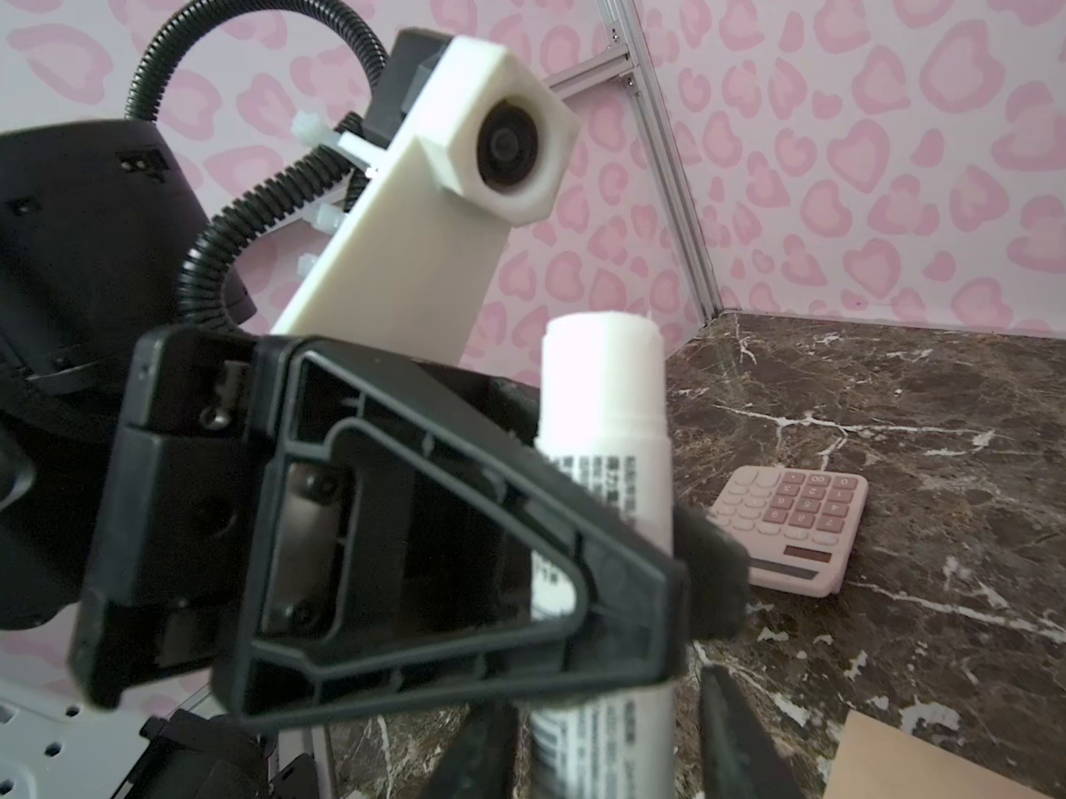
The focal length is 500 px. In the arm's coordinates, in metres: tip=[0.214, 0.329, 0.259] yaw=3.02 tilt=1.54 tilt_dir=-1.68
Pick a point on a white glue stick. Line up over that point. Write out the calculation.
White glue stick: at (601, 420)
Going straight down, the gripper lands at: (598, 659)
Offset right in the image ≈ 0.018 m
Offset up in the image ≈ 0.009 m
Image right, in the arm's axes = (cos(yaw), sin(yaw)) = (cos(3.02), sin(3.02)) = (-0.993, 0.121)
Image up, in the arm's axes = (-sin(yaw), cos(yaw)) = (-0.121, -0.993)
Move = offset right · image right + offset up · image up = 0.018 · (-0.993, 0.121) + 0.009 · (-0.121, -0.993) = (-0.019, -0.007) m
Target = tip + move = (0.214, 0.329) + (-0.019, -0.007) = (0.195, 0.322) m
Distance to move = √((-0.019)² + (-0.007)²) = 0.02025 m
Lined up to begin with (within 0.02 m)? 0.02025 ≥ 0.02, so no
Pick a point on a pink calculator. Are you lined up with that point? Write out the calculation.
Pink calculator: at (792, 528)
Going straight down, the gripper lands at: (598, 659)
Offset right in the image ≈ 0.061 m
Offset up in the image ≈ 0.233 m
Image right, in the arm's axes = (cos(yaw), sin(yaw)) = (cos(3.02), sin(3.02)) = (-0.993, 0.121)
Image up, in the arm's axes = (-sin(yaw), cos(yaw)) = (-0.121, -0.993)
Move = offset right · image right + offset up · image up = 0.061 · (-0.993, 0.121) + 0.233 · (-0.121, -0.993) = (-0.089, -0.224) m
Target = tip + move = (0.214, 0.329) + (-0.089, -0.224) = (0.125, 0.105) m
Distance to move = √((-0.089)² + (-0.224)²) = 0.241 m
Lined up (within 0.02 m)? 0.241 ≥ 0.02, so no
